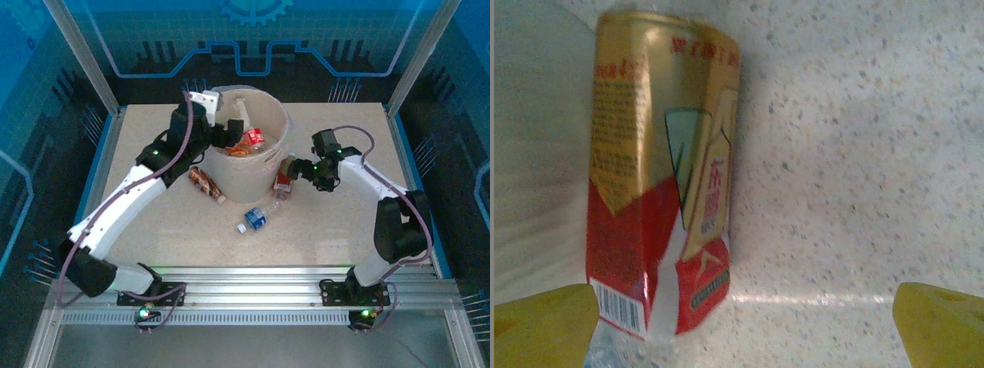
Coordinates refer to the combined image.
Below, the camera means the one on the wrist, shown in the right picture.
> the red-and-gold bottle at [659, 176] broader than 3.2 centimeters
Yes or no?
yes
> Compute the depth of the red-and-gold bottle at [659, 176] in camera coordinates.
11.7 centimeters
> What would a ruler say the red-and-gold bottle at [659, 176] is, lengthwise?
13.0 centimeters
